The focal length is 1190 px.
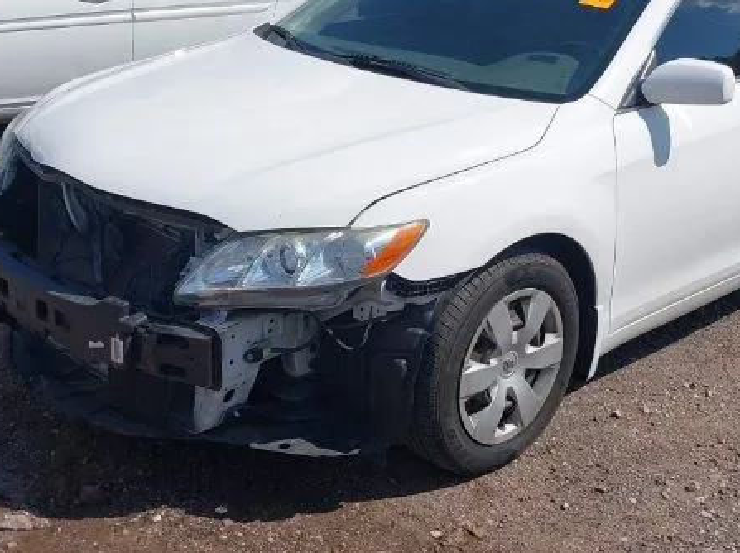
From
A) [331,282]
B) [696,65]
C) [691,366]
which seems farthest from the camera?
[691,366]

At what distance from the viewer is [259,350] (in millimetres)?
3362

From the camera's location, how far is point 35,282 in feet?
11.8

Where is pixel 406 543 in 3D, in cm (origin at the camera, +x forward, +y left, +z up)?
(347, -11, -76)

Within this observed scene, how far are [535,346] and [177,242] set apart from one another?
1.17 meters

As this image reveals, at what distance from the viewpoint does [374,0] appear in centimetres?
473

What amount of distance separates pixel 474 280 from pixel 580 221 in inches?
19.2

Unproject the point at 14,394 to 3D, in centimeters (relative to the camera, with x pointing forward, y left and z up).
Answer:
(424, 122, -40)

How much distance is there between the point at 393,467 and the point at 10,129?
5.81 ft

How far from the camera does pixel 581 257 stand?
386cm

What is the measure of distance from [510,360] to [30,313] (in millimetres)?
1449

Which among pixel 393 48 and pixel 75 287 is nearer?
pixel 75 287

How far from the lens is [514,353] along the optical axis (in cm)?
372

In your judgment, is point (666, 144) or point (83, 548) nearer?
point (83, 548)

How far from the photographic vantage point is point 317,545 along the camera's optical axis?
3.45 m

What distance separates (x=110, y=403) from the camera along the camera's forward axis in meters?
3.59

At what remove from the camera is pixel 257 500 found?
366cm

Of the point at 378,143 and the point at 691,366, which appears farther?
the point at 691,366

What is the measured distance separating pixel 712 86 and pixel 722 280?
100 centimetres

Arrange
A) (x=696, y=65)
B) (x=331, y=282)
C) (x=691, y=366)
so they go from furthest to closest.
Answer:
(x=691, y=366) → (x=696, y=65) → (x=331, y=282)

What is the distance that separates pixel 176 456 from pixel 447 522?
2.97 ft

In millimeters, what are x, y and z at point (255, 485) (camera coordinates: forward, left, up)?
(3738, 345, -637)

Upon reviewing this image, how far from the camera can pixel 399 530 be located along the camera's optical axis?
139 inches
